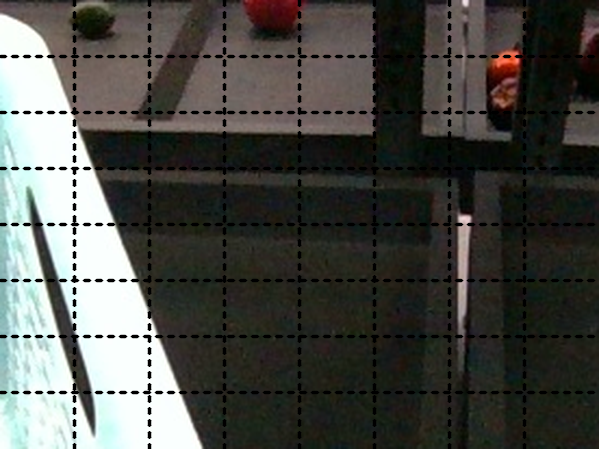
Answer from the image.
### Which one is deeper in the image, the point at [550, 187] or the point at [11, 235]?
point at [550, 187]

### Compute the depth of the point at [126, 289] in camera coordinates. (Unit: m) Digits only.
0.253

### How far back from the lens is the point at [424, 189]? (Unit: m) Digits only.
0.902

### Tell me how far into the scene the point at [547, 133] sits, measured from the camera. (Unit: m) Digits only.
0.910

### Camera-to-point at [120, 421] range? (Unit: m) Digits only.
0.228

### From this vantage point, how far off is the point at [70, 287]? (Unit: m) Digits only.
0.261

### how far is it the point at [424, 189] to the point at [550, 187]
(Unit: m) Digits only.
0.128

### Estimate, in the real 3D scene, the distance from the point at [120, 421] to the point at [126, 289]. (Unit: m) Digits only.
0.042

